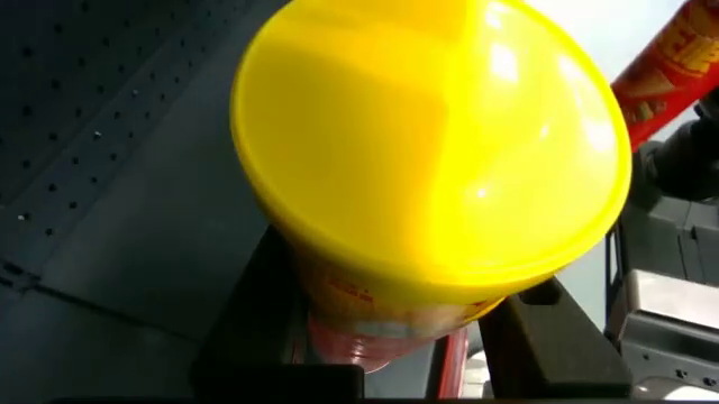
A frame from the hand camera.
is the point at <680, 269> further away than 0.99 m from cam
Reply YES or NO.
NO

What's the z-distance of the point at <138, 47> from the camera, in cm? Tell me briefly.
The range from the camera to the point at <138, 47> is 30.8 cm.

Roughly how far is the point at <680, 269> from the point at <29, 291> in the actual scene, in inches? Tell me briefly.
The estimated distance from the point at <29, 291> to the point at <680, 269> is 25.3 in.

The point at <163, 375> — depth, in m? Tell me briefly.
The distance from the camera to the point at <163, 375> is 0.243 m.

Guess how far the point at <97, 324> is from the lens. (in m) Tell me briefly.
The point at <97, 324> sits 0.257 m from the camera.

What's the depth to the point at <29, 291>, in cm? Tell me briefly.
From the lens, the point at <29, 291> is about 26.7 cm away.

